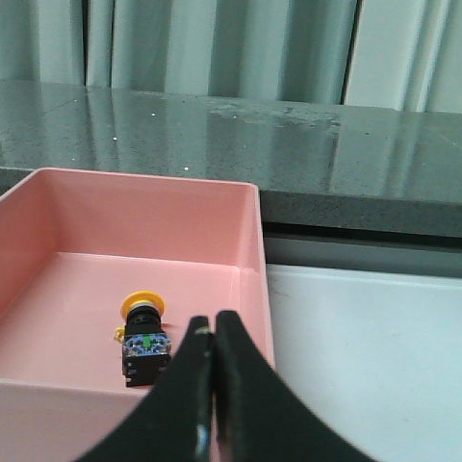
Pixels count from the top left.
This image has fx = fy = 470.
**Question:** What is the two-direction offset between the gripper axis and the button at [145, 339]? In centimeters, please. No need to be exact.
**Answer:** 6 left and 15 down

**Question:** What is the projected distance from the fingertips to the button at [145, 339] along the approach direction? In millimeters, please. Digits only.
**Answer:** 217

